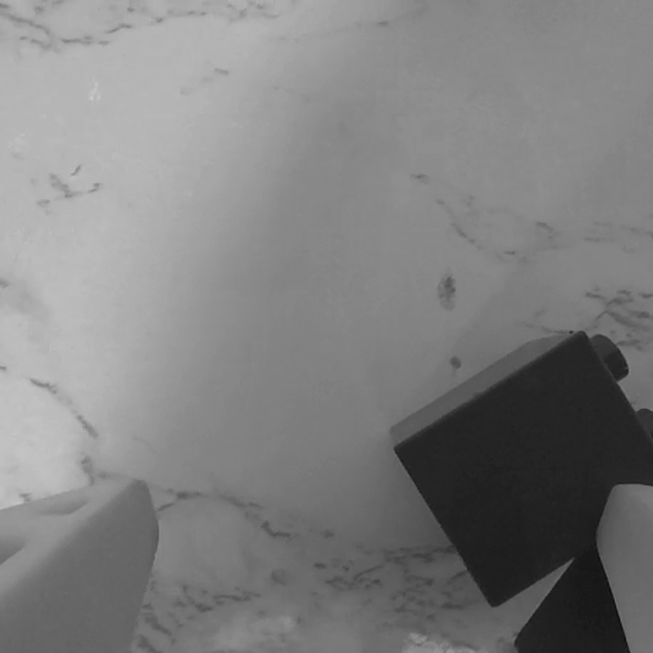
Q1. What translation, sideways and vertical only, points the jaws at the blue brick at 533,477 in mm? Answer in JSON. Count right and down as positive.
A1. {"right_mm": 26, "down_mm": -5}

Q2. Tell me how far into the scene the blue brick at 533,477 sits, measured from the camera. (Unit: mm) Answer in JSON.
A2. {"value_mm": 95}

